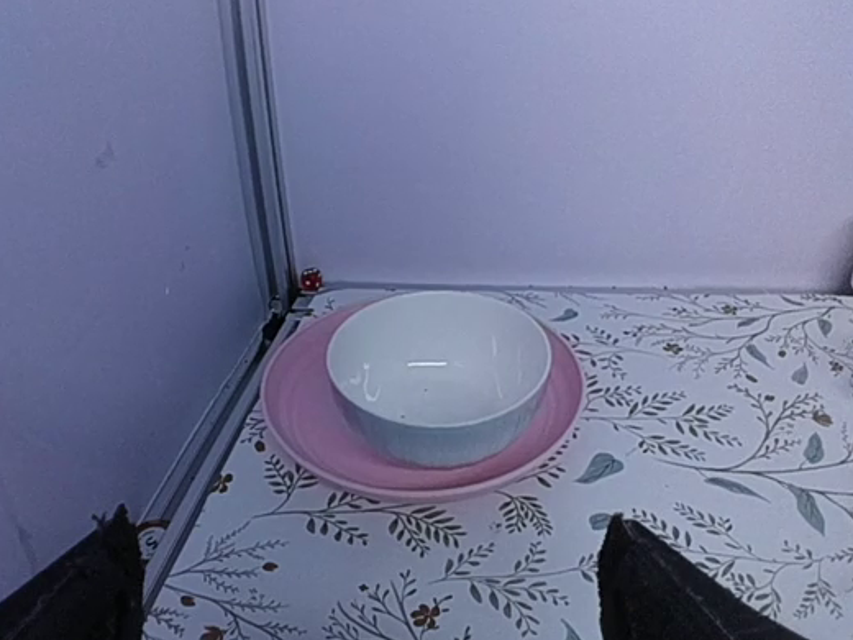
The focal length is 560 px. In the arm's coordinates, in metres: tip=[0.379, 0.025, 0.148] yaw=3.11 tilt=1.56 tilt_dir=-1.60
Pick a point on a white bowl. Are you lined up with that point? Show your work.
White bowl: at (437, 373)
Where the gripper would land if lowered straight down: below the image
Offset right in the image ≈ 0.031 m
Offset up in the image ≈ 0.198 m
Image right, in the arm's axes = (cos(yaw), sin(yaw)) = (cos(3.11), sin(3.11)) = (-1.000, 0.032)
Image up, in the arm's axes = (-sin(yaw), cos(yaw)) = (-0.032, -1.000)
Move = offset right · image right + offset up · image up = 0.031 · (-1.000, 0.032) + 0.198 · (-0.032, -1.000) = (-0.037, -0.197) m
Target = tip + move = (0.379, 0.025) + (-0.037, -0.197) = (0.342, -0.172) m
Distance to move = √((-0.037)² + (-0.197)²) = 0.200 m
Lined up (within 0.02 m)? 0.200 ≥ 0.02, so no
